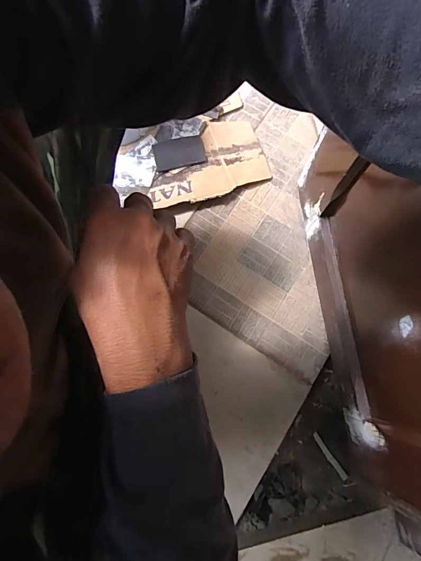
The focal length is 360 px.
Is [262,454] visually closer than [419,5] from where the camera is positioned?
No

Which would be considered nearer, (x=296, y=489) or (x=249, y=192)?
(x=296, y=489)

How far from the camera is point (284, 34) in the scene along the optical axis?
0.738ft

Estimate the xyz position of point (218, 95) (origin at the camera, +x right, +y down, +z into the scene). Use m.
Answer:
(0.007, -0.152, 0.295)

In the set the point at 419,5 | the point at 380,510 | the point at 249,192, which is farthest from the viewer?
the point at 249,192

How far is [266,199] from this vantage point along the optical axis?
83.4 cm

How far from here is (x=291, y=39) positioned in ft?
0.743

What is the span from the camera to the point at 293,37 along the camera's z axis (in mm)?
225

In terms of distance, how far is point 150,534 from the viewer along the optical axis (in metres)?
0.200

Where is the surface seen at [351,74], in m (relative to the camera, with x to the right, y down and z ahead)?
(0.087, -0.128, 0.222)

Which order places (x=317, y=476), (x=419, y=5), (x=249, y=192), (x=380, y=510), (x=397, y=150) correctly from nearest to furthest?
(x=419, y=5) → (x=397, y=150) → (x=380, y=510) → (x=317, y=476) → (x=249, y=192)

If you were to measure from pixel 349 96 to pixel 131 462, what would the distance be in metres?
0.265

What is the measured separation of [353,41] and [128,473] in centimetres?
28.4

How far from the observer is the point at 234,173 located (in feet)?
2.738

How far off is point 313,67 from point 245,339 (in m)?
0.576

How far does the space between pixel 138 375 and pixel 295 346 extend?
58.6 centimetres

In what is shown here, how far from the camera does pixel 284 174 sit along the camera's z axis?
2.803 ft

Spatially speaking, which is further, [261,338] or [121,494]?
[261,338]

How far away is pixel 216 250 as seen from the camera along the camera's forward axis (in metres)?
0.794

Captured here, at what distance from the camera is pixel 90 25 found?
191mm

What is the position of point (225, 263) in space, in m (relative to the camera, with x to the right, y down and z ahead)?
(0.032, -0.037, 0.787)

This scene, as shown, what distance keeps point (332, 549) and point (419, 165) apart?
663mm

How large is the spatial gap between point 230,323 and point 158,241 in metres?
0.534
